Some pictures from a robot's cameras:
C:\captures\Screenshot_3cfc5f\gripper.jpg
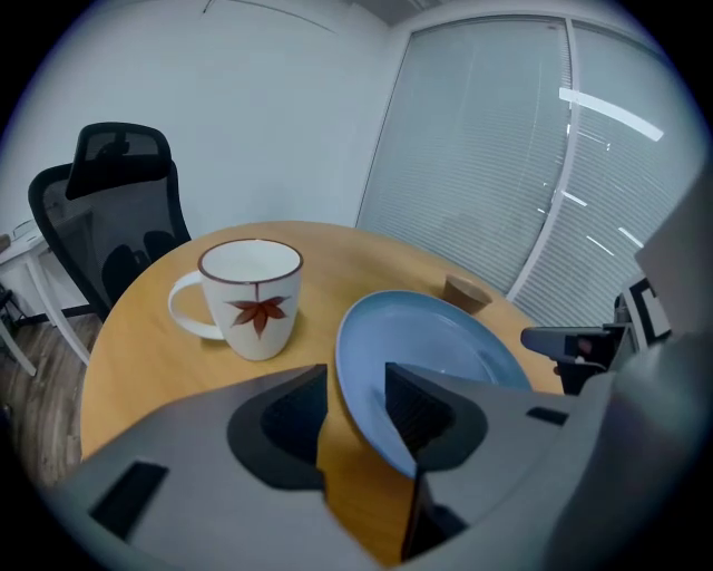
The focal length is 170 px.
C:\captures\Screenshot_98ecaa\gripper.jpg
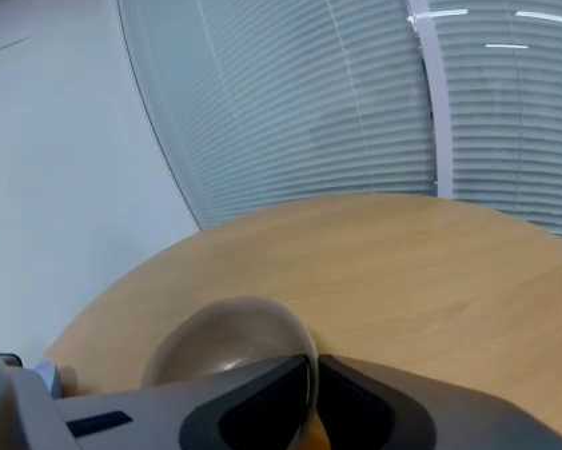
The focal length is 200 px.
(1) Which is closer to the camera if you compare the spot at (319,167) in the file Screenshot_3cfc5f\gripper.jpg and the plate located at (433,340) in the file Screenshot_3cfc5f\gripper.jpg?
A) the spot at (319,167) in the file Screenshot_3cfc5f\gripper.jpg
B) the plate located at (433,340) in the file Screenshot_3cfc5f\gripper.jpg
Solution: B)
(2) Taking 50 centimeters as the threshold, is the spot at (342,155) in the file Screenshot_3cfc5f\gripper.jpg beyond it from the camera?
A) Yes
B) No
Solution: A)
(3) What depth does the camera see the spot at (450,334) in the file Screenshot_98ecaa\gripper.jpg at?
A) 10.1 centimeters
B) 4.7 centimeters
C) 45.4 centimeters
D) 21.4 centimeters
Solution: A)
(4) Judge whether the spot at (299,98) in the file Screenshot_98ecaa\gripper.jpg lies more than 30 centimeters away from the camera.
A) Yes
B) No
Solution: A)
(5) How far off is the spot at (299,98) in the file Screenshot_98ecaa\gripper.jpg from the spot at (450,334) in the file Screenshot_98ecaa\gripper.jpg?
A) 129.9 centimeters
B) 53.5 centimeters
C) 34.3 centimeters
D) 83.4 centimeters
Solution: B)
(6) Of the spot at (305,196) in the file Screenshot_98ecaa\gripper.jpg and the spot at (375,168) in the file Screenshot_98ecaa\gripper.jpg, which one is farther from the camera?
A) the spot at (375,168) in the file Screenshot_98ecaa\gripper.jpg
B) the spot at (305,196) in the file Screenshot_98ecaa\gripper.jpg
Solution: B)
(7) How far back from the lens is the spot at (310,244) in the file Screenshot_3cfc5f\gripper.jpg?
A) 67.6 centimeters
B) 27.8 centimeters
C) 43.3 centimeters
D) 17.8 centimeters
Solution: C)
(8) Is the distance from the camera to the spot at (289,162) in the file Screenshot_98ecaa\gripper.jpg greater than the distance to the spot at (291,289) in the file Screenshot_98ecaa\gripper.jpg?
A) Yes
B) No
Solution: A)
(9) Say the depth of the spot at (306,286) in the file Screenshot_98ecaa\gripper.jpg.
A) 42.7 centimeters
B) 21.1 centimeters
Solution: B)
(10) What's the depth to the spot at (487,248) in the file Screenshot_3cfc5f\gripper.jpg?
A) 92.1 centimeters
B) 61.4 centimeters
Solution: B)
